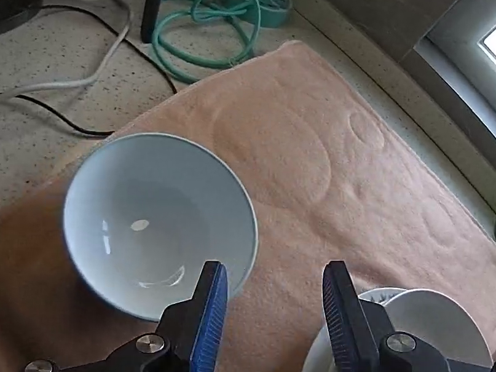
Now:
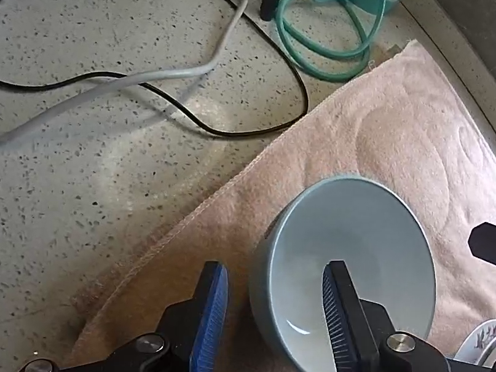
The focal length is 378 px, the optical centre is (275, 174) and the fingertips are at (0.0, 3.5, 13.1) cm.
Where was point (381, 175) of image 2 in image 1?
[240, 154]
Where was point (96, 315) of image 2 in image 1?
out of view
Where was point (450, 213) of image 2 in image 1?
[331, 188]
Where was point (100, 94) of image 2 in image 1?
out of view
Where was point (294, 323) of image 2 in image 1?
[134, 279]
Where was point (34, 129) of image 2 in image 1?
out of view
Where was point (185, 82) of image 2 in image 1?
[67, 96]
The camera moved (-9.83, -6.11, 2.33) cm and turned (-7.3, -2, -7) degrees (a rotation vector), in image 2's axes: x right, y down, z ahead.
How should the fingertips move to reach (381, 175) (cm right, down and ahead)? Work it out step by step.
Match in image 1: (240, 154)
Lens distortion: small
Corrected for the turn = (240, 154) rotated by (7.3, 2, 7) degrees = (259, 102)
Parallax in x = 259 − 381 = -122 px
Pixels from centre = 259 − 275 = -16 px
Depth = (focal length × move right − pixels from centre × move ahead) / parallax = (378 × (-9.83) − (-16) × 2.33) / (-122) = (-3715.74 − (-37.28)) / (-122) = -3678.46 / (-122) = 30.2 cm
Right of the camera ≈ 8.7 cm
Down from the camera ≈ 0.1 cm
Offset = (right, down, depth) − fingertips = (8.7, 0.1, 30.2) − (0.0, 3.5, 13.1) = (8.7, -3.4, 17.1) cm
Between the fingers? no
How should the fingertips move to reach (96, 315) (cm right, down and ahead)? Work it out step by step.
Match in image 1: out of view, so can't triangulate
Estimated depth ≈ 15.4 cm
Right of the camera ≈ -8.4 cm
Down from the camera ≈ 6.6 cm
Offset = (right, down, depth) − fingertips = (-8.4, 6.6, 15.4) − (0.0, 3.5, 13.1) = (-8.4, 3.1, 2.3) cm
Between the fingers? no
